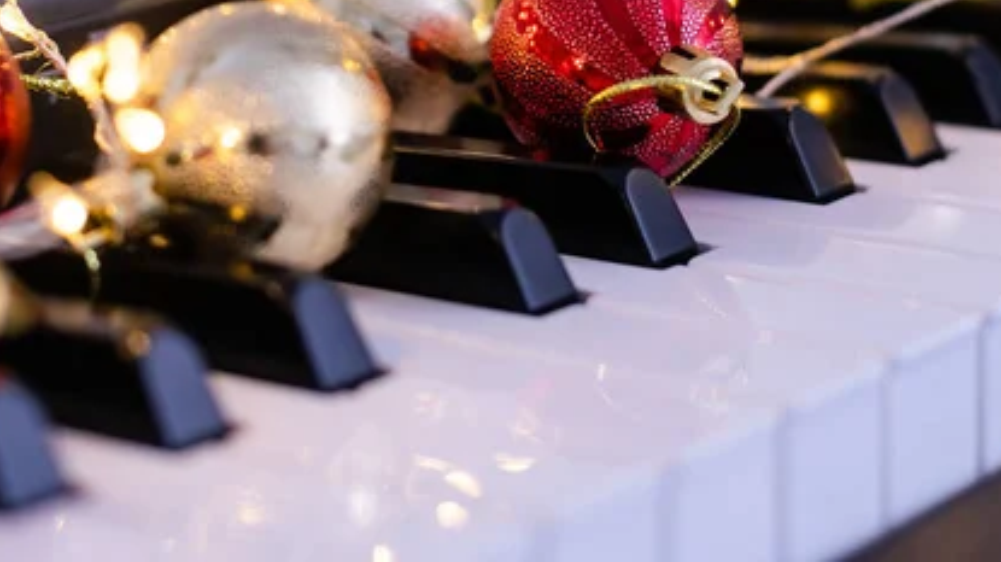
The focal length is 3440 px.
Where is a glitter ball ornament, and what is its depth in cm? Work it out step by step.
Position in the image: (271, 126)
Edge pixels: (182, 22), (355, 227)
Apparent size = √((355 - 182)² + (227 - 22)²) = 268 px
Real size ≈ 3.9 cm
Depth = focal length · real size / apparent size = 3440 · 3.9 / 268 = 50.1 cm
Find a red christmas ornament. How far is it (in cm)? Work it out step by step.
Position in the image: (611, 47)
Edge pixels: (493, 37), (741, 59)
Apparent size = √((741 - 493)² + (59 - 37)²) = 249 px
Real size ≈ 4.0 cm
Depth = focal length · real size / apparent size = 3440 · 4.0 / 249 = 55.3 cm
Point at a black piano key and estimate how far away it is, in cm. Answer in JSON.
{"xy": [992, 20], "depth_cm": 67.3}
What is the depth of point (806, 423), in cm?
47.4
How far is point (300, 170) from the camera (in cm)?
49.6
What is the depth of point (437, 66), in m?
0.566
